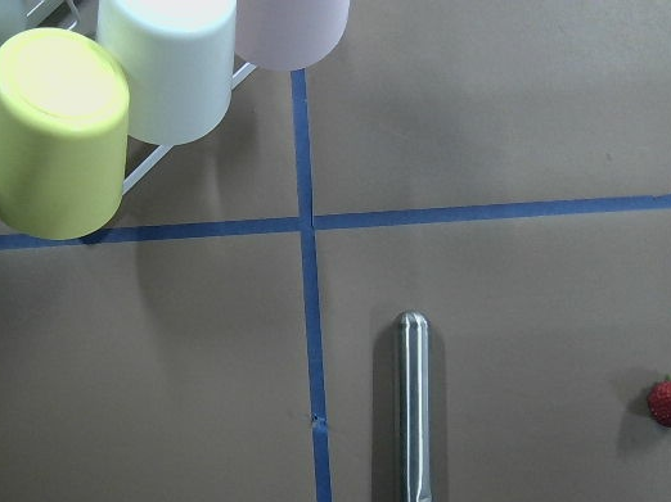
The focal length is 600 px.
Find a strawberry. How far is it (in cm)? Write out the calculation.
Pixel: (669, 394)
Edges: (667, 378), (667, 426)
Size in pixels = 426 - 378 = 48 px
Real size ≈ 3.1 cm
Distance from the camera = focal length × real size / size in pixels = 600 × 3.1 / 48 = 38.8 cm
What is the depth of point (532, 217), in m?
0.40
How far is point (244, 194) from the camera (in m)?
0.40
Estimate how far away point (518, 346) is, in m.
0.40
